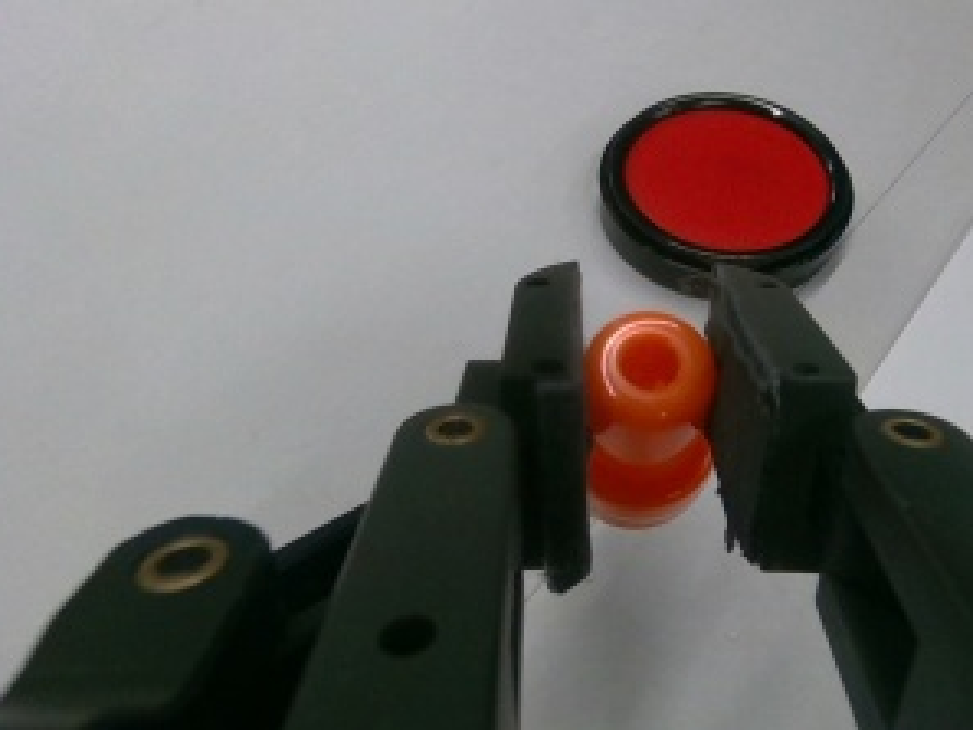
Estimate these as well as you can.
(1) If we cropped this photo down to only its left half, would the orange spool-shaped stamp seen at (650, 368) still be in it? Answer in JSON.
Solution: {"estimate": "no"}
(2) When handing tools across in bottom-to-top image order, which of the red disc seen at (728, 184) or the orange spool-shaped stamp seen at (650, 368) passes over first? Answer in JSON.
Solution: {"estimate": "the orange spool-shaped stamp"}
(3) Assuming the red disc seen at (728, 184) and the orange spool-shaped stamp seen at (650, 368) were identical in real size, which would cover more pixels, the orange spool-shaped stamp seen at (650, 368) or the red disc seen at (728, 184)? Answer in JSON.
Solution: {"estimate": "the orange spool-shaped stamp"}
